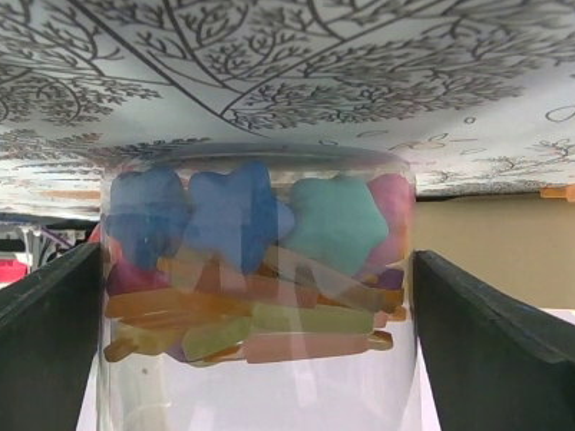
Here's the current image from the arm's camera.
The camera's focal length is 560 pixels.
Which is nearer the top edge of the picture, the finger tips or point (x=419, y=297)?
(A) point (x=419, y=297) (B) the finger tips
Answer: B
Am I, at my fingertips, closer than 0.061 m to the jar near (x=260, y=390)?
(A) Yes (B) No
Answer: A
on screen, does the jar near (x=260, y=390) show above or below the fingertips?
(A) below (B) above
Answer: A
